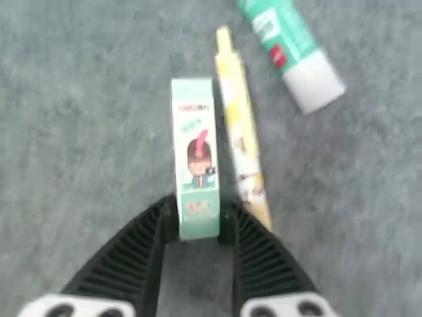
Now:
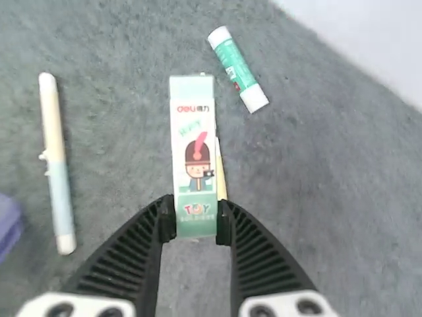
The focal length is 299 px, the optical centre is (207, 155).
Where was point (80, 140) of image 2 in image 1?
out of view
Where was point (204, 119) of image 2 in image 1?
moved
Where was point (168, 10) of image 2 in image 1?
out of view
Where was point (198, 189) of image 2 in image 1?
moved
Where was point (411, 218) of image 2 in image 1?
out of view
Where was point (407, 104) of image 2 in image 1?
out of view
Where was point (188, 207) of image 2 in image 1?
moved
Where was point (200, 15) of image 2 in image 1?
out of view
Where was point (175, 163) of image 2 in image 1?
moved
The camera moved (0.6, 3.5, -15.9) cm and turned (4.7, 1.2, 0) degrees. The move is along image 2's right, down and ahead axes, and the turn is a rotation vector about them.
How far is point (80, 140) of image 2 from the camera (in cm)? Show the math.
Match in image 1: out of view, so can't triangulate
Depth ≈ 25.6 cm
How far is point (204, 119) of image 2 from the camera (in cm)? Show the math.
Match in image 1: it moved, so can't triangulate
Depth ≈ 12.5 cm
